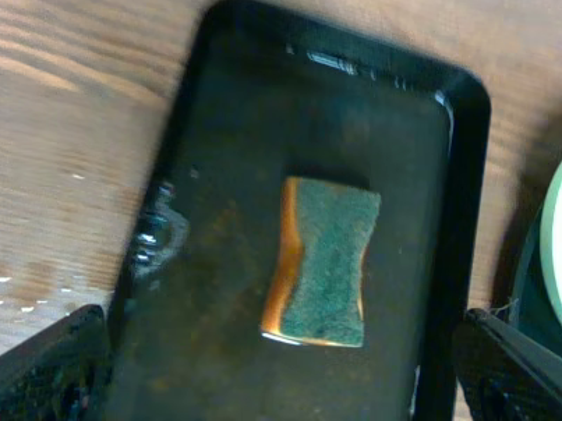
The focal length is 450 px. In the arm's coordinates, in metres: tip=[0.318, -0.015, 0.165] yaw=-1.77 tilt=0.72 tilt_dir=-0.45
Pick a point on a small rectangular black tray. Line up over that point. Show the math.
Small rectangular black tray: at (211, 266)
Going straight down, the gripper lands at: (215, 299)
Error right in the image ≈ -0.004 m
Error up in the image ≈ 0.018 m
Image right, in the arm's axes = (cos(yaw), sin(yaw)) = (cos(-1.77), sin(-1.77)) = (-0.198, -0.980)
Image up, in the arm's axes = (-sin(yaw), cos(yaw)) = (0.980, -0.198)
Move = error right × image right + error up × image up = -0.004 × (-0.198, -0.980) + 0.018 × (0.980, -0.198) = (0.018, 0.000) m
Goal = tip + move = (0.318, -0.015) + (0.018, 0.000) = (0.336, -0.015) m
Distance to move = √(0.018² + 0.000²) = 0.018 m
Lined up before moving (within 0.02 m)? 0.018 < 0.02, so yes
